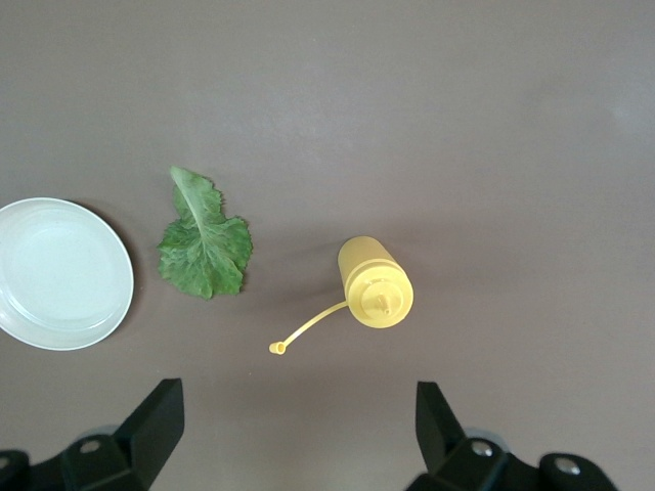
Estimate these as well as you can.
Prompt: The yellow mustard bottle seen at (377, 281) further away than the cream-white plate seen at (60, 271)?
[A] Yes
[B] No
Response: B

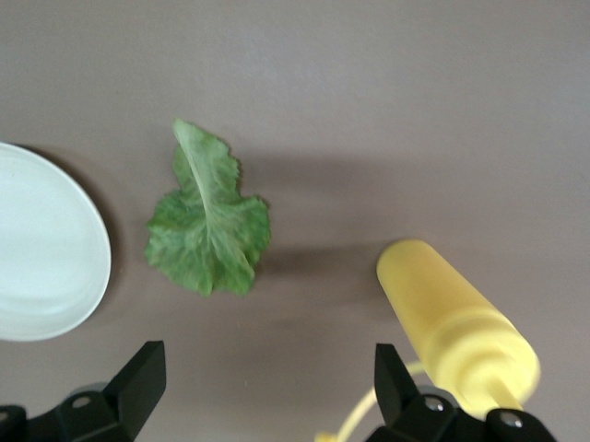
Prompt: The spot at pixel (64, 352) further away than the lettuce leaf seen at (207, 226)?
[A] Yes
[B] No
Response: A

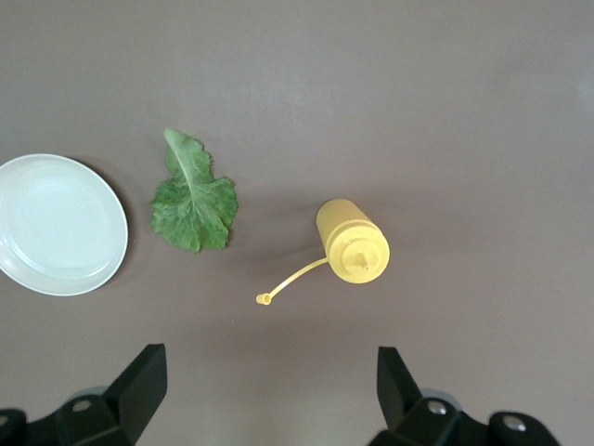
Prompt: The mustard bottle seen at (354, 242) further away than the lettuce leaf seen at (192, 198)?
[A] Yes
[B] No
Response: B

